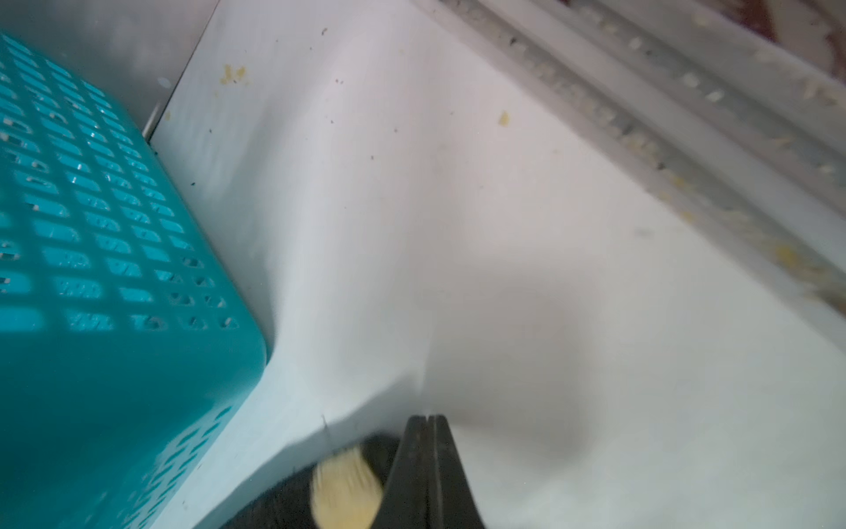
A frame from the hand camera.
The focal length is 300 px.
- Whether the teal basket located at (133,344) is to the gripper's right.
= No
